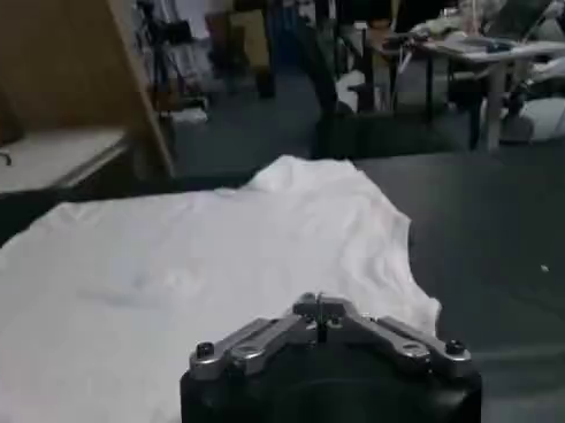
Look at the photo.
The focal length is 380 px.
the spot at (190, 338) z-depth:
36 cm
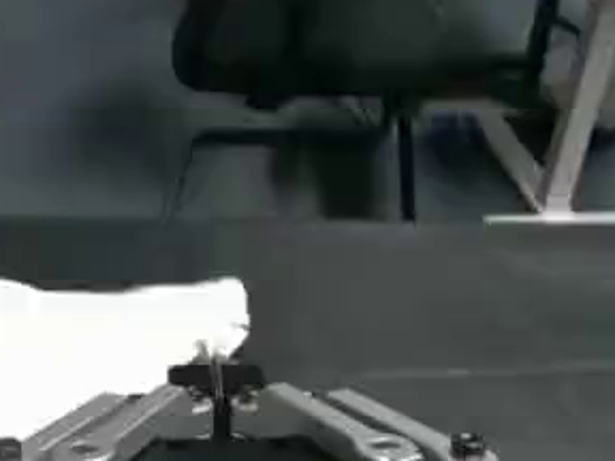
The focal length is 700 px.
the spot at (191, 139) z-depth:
205 cm
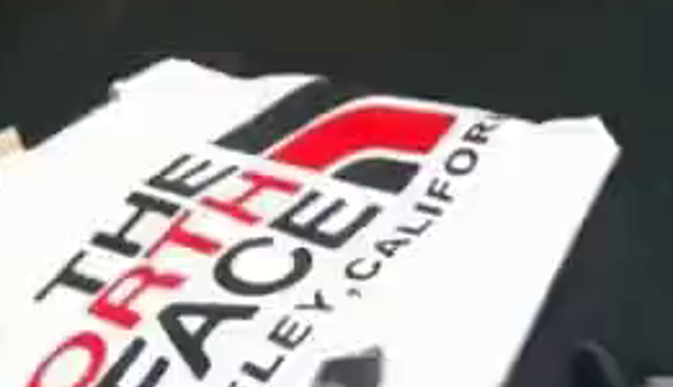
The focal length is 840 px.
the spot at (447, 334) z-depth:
25 cm
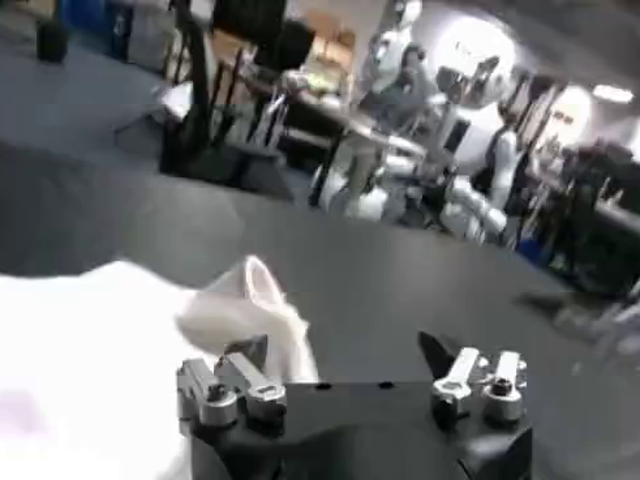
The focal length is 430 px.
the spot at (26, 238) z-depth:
35 cm
